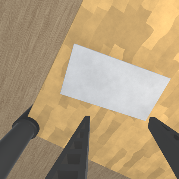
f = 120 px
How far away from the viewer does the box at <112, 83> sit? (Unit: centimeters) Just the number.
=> 28.2
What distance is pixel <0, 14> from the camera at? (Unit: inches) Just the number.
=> 41.1
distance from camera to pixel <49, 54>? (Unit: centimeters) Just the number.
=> 115.3
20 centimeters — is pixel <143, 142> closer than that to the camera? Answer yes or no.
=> No.
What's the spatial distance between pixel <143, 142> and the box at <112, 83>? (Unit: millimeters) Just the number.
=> 307
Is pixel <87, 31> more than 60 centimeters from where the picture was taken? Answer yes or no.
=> No.
